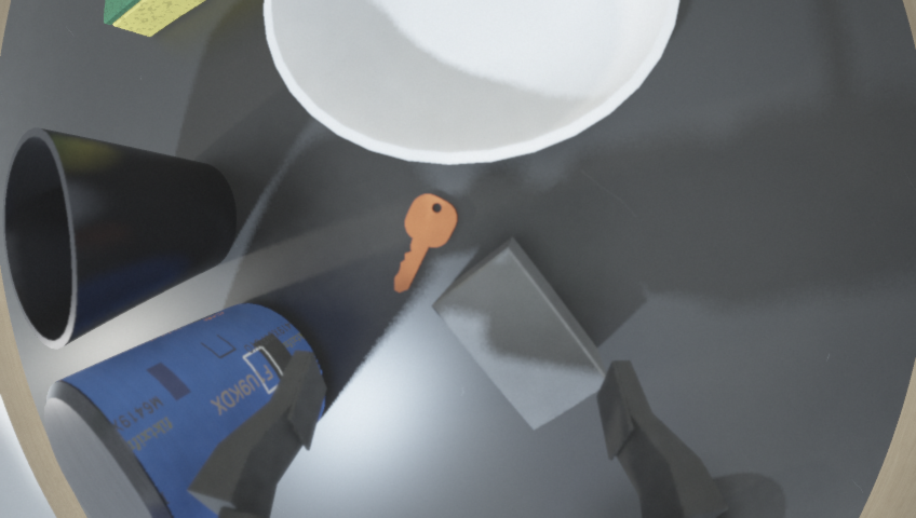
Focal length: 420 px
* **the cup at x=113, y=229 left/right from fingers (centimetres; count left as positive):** 11.1
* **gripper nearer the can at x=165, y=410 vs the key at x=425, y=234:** key
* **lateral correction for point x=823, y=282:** right
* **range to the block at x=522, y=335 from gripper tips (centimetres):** 2.5
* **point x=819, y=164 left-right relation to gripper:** right
